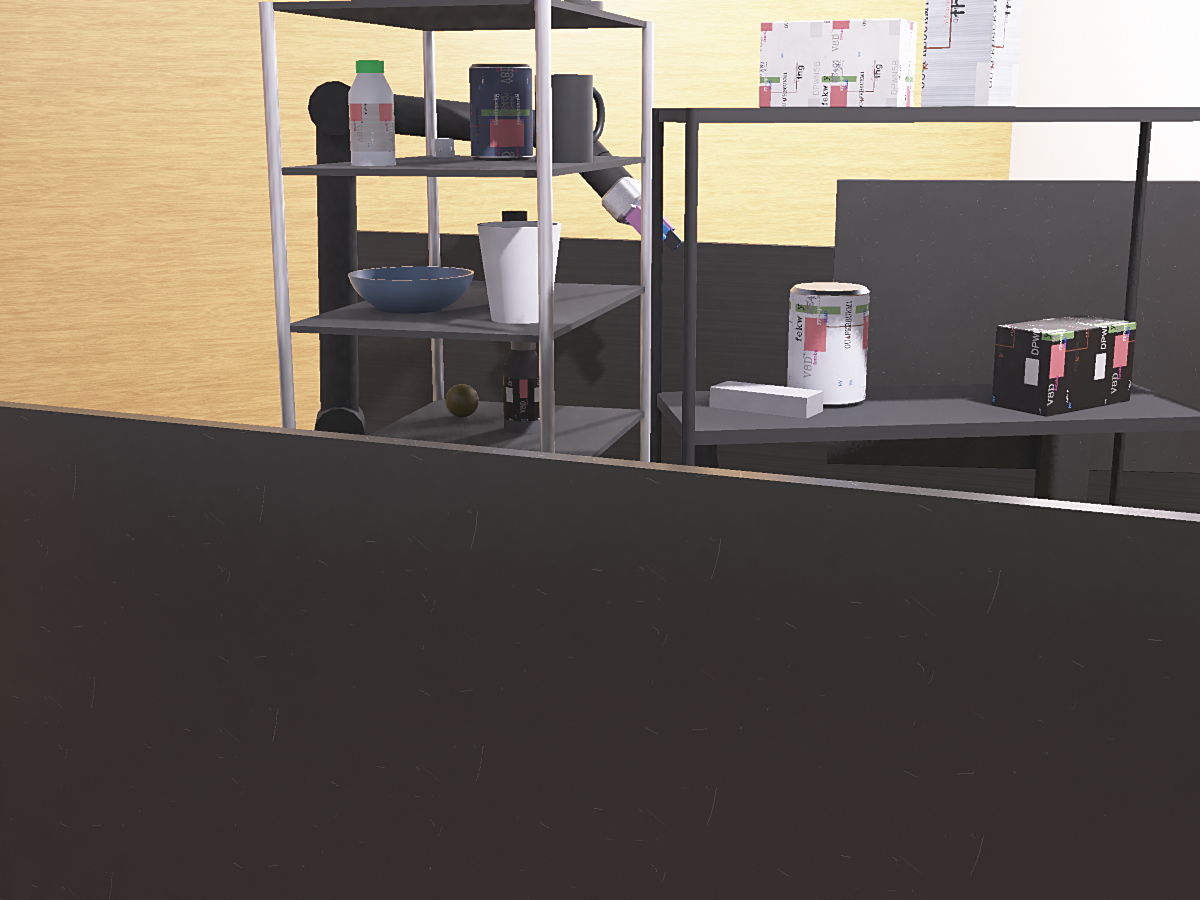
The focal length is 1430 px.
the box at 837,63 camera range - 125cm.
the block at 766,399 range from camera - 131cm.
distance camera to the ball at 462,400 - 183cm.
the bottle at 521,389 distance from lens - 175cm.
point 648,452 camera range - 190cm.
